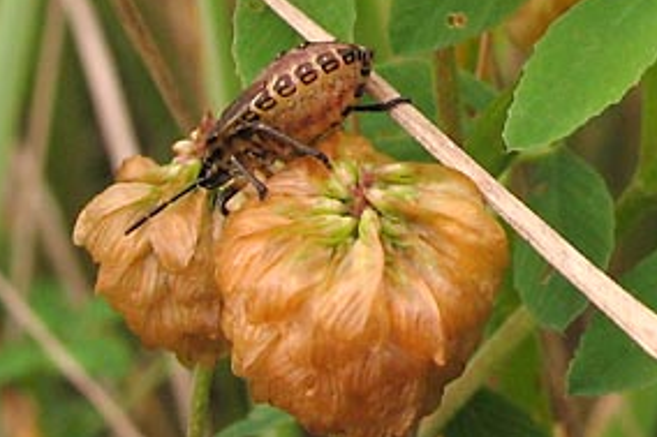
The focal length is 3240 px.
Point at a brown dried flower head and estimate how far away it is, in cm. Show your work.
Location: (359, 287)
Opposite edges: (294, 417), (424, 167)
Span in pixels = √((424 - 294)² + (417 - 167)²) = 282 px
True span ≈ 1.1 cm
Distance = focal length × true span / span in pixels = 3240 × 1.1 / 282 = 12.6 cm
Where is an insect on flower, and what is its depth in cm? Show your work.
Location: (278, 119)
Opposite edges: (128, 232), (371, 52)
Span in pixels = √((371 - 128)² + (232 - 52)²) = 302 px
True span ≈ 1.3 cm
Distance = focal length × true span / span in pixels = 3240 × 1.3 / 302 = 13.9 cm
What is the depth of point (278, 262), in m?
0.128
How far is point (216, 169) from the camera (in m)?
0.137
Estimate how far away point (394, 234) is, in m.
0.130
